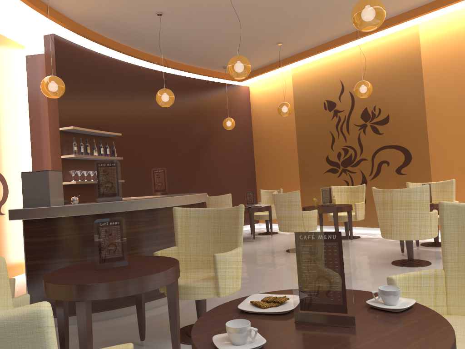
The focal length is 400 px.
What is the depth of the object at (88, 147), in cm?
683.0
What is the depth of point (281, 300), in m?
1.609
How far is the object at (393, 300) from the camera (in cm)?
152.2
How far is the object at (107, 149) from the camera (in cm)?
729.9
